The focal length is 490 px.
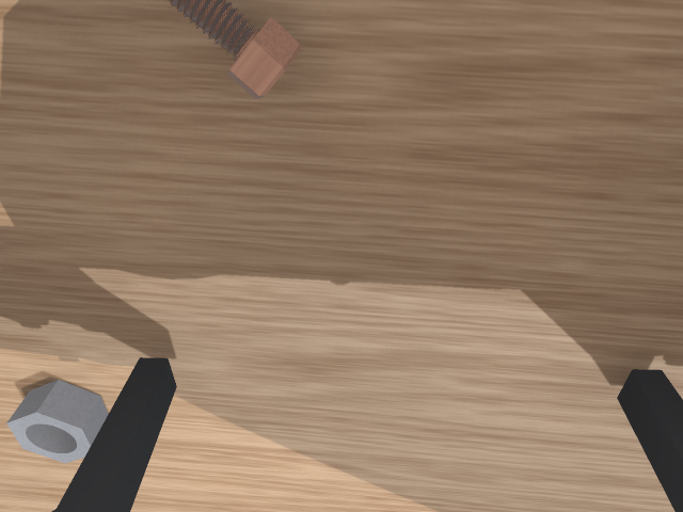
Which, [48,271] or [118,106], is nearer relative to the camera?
[118,106]

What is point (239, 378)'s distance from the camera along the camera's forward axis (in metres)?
0.121

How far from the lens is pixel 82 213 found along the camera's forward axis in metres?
0.095

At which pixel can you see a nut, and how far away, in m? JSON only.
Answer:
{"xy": [62, 413], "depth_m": 0.121}

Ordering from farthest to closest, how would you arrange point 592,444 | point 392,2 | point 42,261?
point 592,444 → point 42,261 → point 392,2

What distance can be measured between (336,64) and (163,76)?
1.09 inches

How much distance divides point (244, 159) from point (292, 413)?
72 millimetres

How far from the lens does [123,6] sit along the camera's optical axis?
0.072 m

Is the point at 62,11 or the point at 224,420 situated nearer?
the point at 62,11

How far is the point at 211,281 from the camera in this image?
0.103 m

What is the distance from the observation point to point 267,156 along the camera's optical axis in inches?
3.35

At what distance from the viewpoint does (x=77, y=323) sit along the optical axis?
0.113 meters

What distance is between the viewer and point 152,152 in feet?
0.283

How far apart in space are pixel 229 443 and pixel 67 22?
0.109 meters

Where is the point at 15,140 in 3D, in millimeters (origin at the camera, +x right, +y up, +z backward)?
(-58, 20, -87)

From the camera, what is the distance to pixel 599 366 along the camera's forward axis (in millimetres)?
110

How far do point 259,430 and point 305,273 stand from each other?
5.7 cm

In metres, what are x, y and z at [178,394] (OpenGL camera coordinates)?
(-0.042, -0.036, -0.126)
